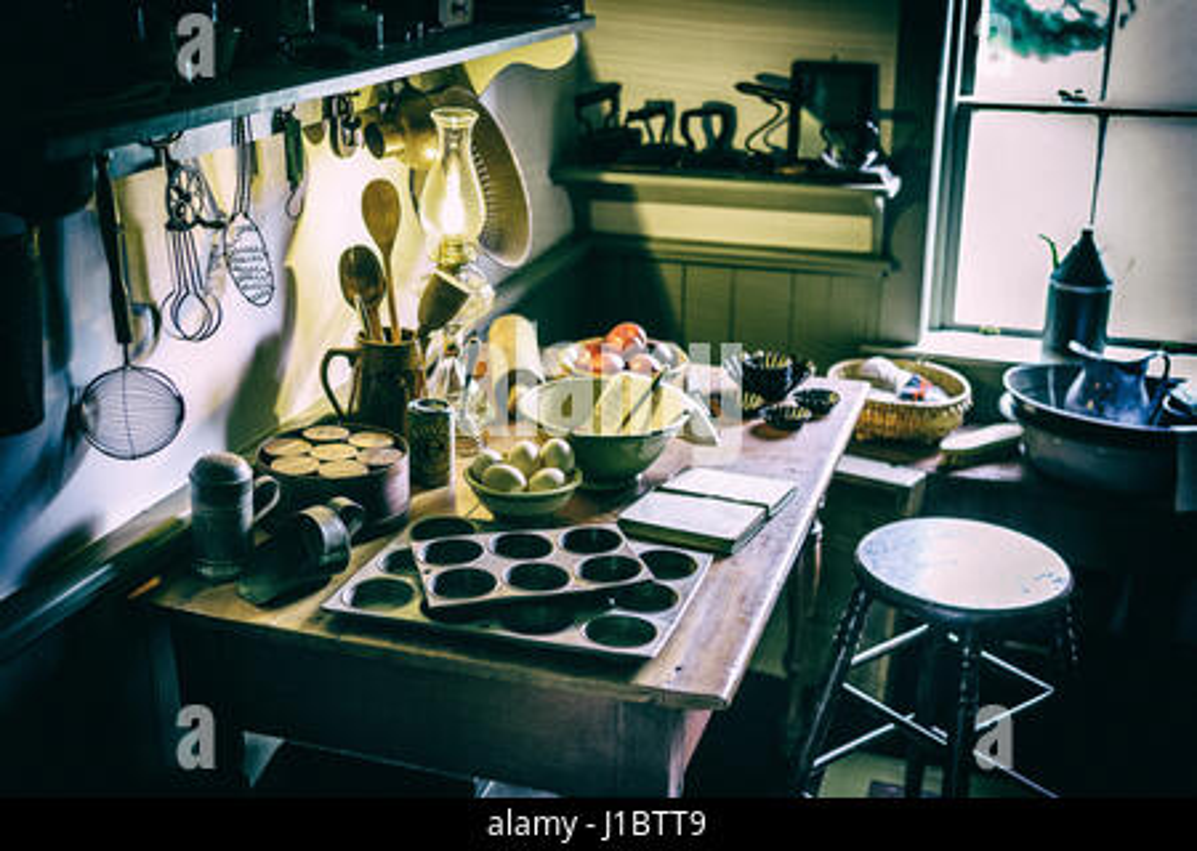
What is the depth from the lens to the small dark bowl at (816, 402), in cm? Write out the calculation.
Edges: (791, 397), (840, 397)
Physical size across the view ≈ 10.1 cm
Size in the image = 840 − 791 = 49 px
Focal length ≈ 1240 px
Distance from the camera = focal length × physical size ÷ size in the image = 1240 × 10.1 ÷ 49 = 255.6 cm
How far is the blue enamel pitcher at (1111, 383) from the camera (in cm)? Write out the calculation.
Edges: (1071, 381), (1166, 392)
Physical size across the view ≈ 22.0 cm
Size in the image = √((1166 − 1071)² + (392 − 381)²) = 96 px
Distance from the camera = focal length × physical size ÷ size in the image = 1240 × 22.0 ÷ 96 = 284.2 cm
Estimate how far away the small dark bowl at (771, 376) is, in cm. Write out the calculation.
Edges: (741, 376), (794, 376)
Physical size across the view ≈ 11.0 cm
Size in the image = 794 − 741 = 53 px
Distance from the camera = focal length × physical size ÷ size in the image = 1240 × 11.0 ÷ 53 = 257.4 cm
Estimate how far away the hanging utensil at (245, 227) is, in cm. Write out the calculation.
Edges: (233, 121), (260, 308)
Physical size across the view ≈ 30.0 cm
Size in the image = √((260 − 233)² + (308 − 121)²) = 189 px
Distance from the camera = focal length × physical size ÷ size in the image = 1240 × 30.0 ÷ 189 = 196.8 cm
